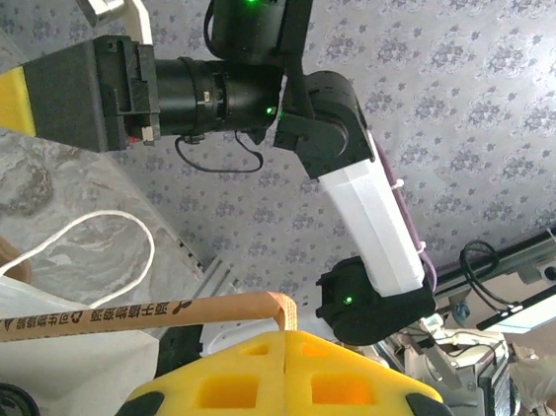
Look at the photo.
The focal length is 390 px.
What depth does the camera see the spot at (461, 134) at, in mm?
Around 697 mm

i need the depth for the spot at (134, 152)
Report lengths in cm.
Around 85.4 cm

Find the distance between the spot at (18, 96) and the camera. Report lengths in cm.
Around 19.4 cm

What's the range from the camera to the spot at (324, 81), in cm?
Around 32.3 cm

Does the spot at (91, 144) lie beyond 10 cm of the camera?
Yep

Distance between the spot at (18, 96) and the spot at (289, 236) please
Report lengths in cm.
Around 67.6 cm

